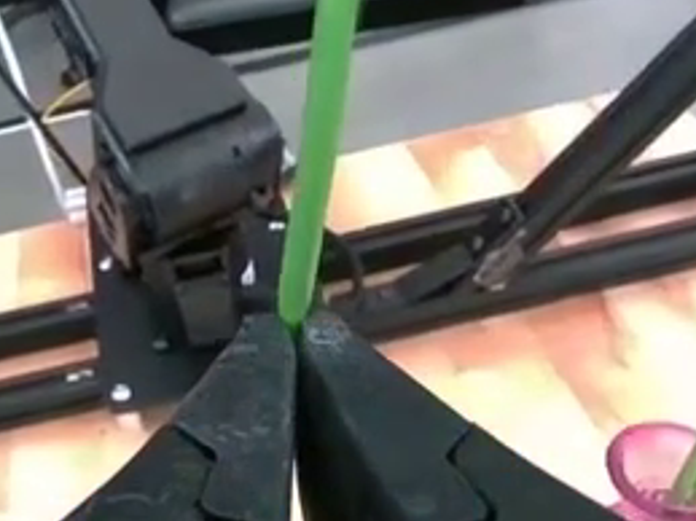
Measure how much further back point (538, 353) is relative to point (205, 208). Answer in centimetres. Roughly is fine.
9 centimeters
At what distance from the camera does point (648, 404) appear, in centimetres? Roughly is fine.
45 centimeters
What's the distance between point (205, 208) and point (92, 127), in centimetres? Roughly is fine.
7 centimeters
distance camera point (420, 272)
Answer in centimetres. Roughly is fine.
49 centimeters
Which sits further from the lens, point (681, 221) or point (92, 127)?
Point (681, 221)
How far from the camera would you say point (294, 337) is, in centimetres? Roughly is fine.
10 centimeters
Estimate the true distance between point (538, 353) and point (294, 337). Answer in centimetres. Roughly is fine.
39 centimeters
